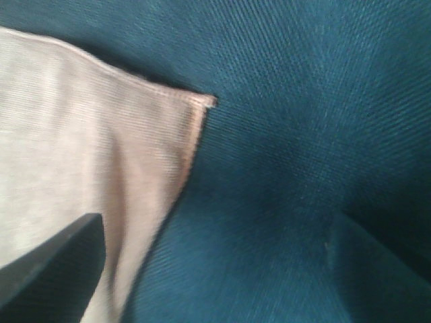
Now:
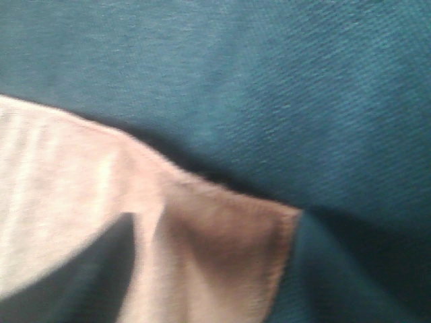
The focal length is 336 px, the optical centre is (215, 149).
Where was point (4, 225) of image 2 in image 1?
out of view
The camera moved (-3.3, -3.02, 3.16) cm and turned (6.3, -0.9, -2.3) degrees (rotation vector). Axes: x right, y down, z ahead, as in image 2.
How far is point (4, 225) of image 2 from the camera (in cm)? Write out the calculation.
Match in image 1: out of view, so can't triangulate
Depth ≈ 17.1 cm
